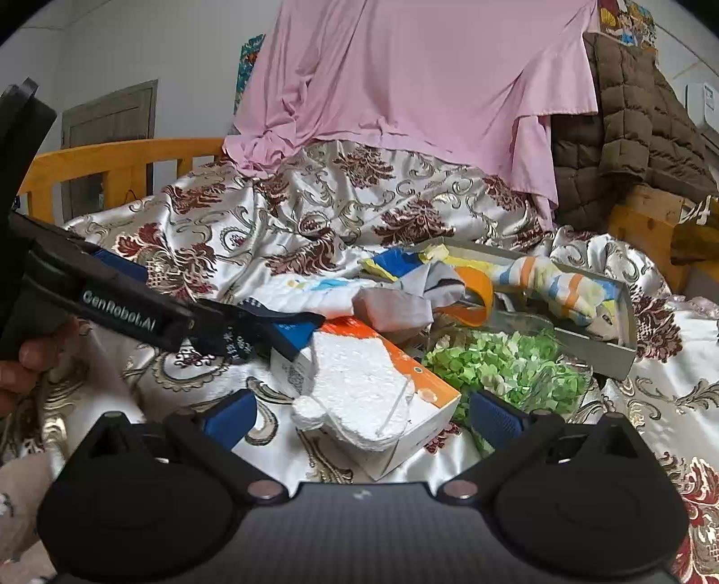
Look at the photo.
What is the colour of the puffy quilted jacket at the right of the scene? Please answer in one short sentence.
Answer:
The quilted jacket is brown.
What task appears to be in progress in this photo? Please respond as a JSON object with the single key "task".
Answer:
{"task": "handling or sorting cloth items with a gripper"}
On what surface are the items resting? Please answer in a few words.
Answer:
A bed with patterned fabric
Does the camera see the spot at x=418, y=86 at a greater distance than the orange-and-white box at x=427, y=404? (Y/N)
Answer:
Y.
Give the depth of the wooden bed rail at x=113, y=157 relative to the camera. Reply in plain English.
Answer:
Its depth is about 458 millimetres.
